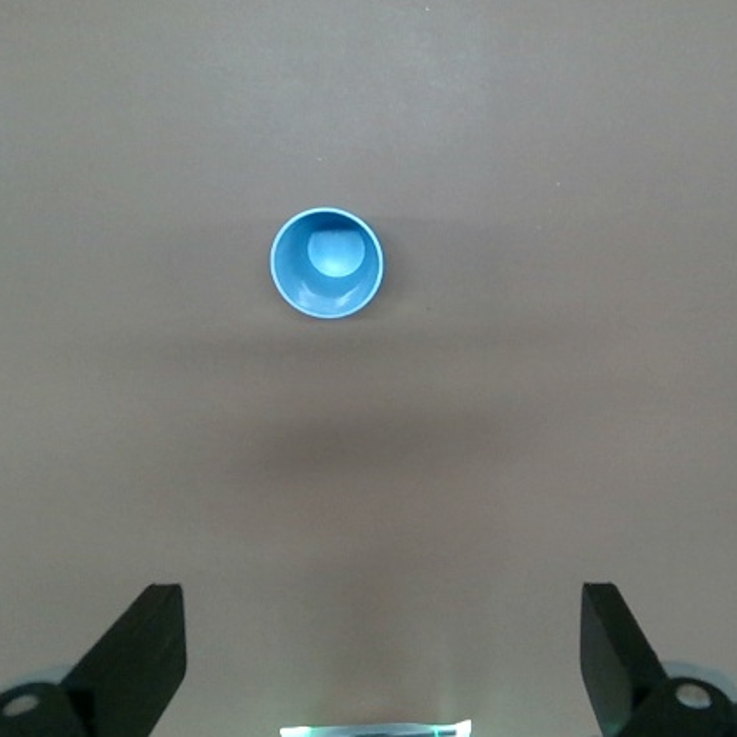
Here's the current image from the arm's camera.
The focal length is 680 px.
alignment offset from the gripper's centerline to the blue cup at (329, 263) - left by 7.2 cm, then up by 9.3 cm
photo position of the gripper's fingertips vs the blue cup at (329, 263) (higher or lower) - lower
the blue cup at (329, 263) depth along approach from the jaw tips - 40.7 cm
